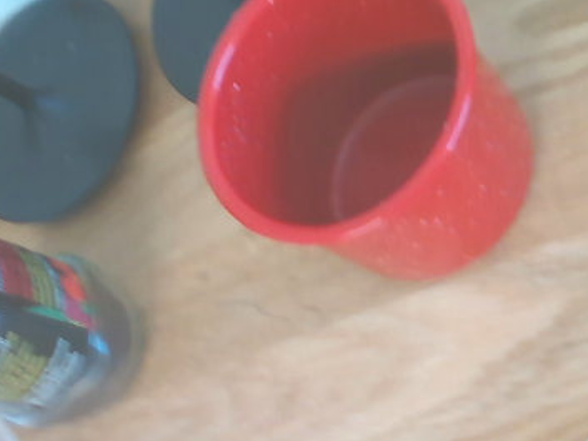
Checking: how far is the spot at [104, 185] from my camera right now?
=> 0.42 m
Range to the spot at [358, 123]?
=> 0.36 m
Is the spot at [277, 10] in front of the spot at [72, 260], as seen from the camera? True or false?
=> true
